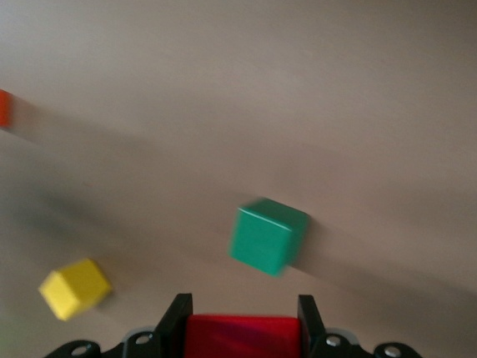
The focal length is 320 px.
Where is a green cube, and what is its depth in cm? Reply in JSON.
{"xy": [269, 236], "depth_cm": 26.8}
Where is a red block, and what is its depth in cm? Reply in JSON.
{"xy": [242, 354], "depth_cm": 13.8}
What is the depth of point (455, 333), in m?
0.270
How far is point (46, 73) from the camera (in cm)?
41.4
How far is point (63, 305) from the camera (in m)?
0.394
